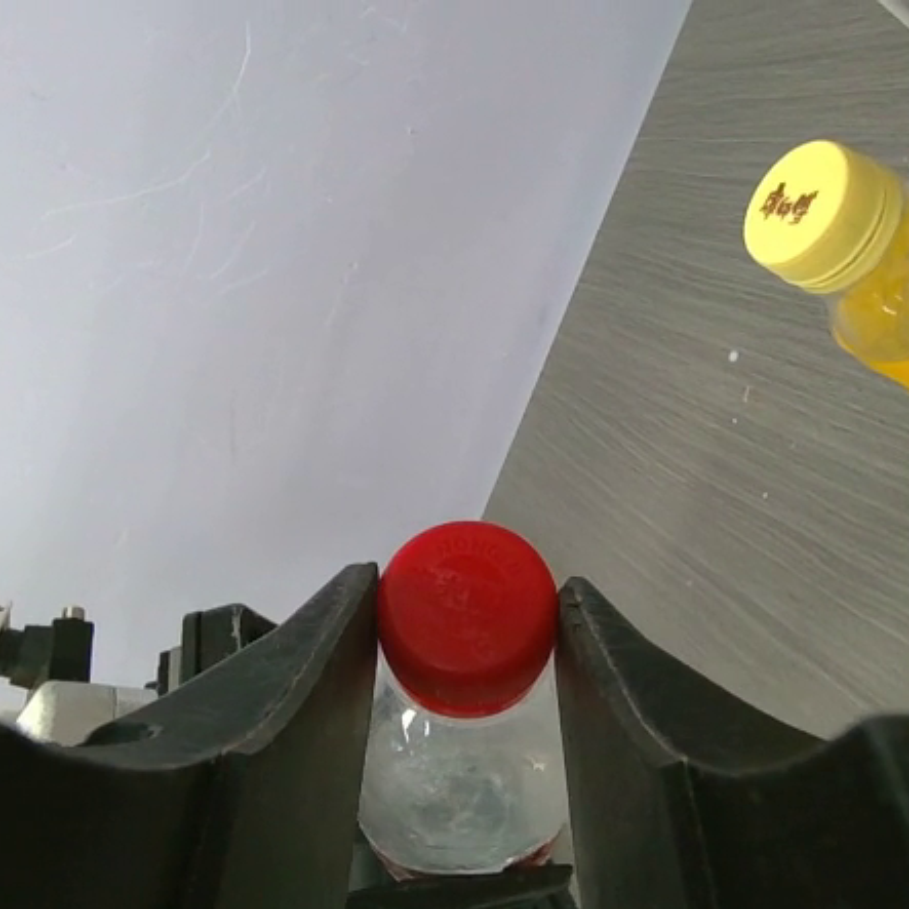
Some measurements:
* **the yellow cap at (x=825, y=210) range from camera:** 171 mm
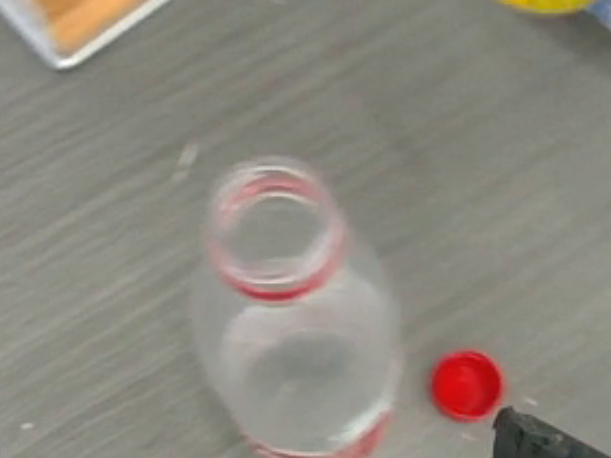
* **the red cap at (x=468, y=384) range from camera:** 394 mm
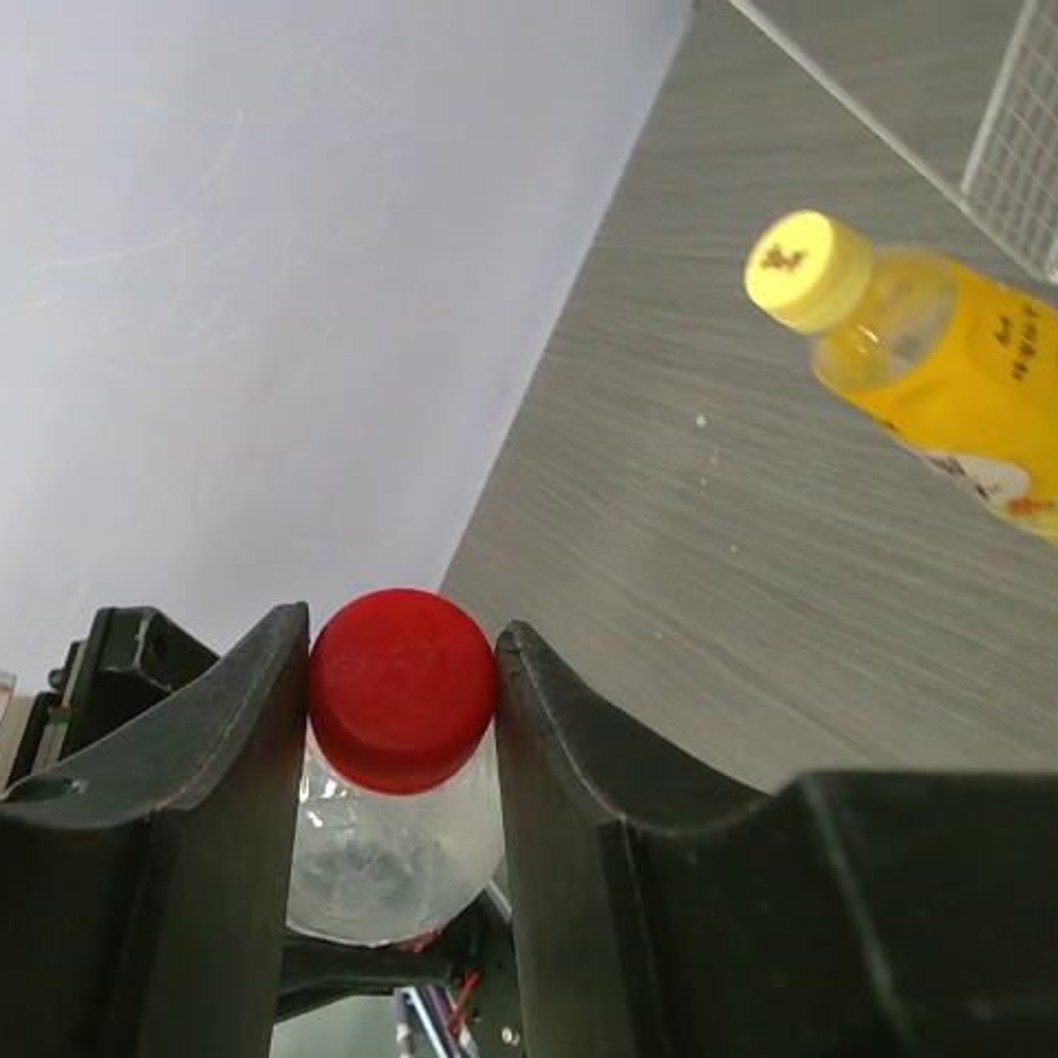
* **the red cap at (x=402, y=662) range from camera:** 135 mm
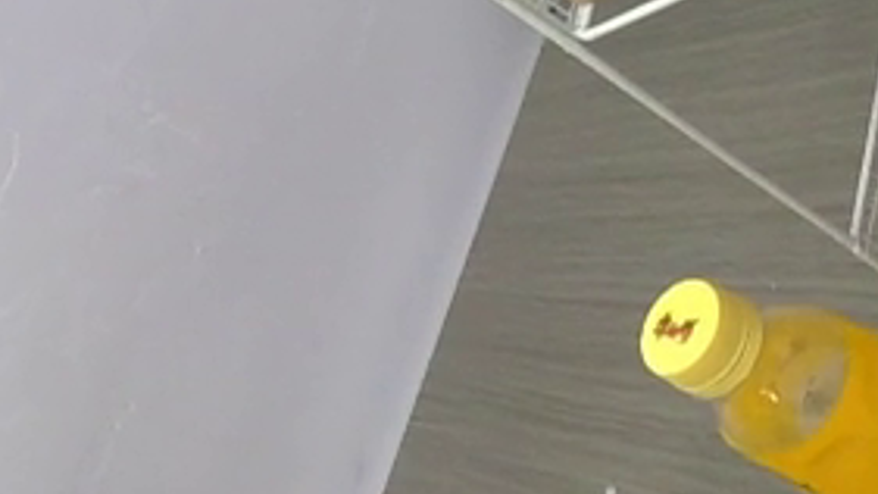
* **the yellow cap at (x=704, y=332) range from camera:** 332 mm
